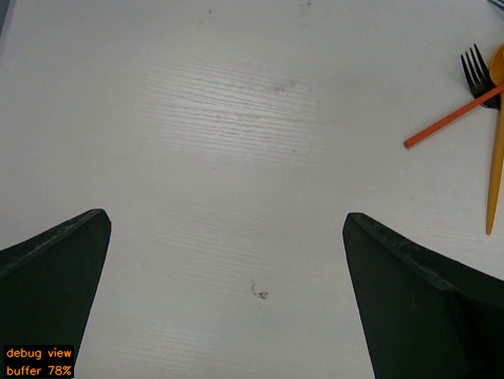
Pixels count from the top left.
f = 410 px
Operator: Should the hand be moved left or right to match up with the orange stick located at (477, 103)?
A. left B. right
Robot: B
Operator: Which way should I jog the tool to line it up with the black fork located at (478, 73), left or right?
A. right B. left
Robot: A
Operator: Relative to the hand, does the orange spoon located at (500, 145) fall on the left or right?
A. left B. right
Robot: B
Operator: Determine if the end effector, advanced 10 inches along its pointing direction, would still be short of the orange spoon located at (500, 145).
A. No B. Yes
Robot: A
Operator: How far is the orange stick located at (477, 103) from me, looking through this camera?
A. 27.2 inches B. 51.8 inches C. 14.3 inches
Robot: C
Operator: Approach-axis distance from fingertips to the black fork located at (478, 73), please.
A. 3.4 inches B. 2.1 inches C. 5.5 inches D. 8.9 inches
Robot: D
